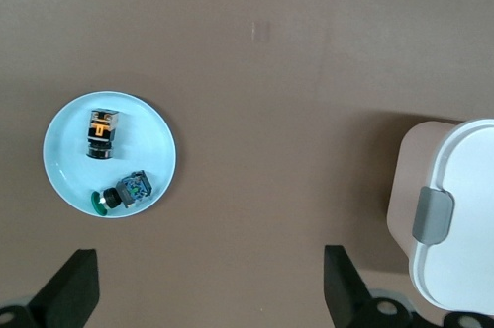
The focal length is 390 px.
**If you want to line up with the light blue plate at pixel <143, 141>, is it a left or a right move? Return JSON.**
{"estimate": "left"}

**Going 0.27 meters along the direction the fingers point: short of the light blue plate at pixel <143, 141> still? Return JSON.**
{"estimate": true}

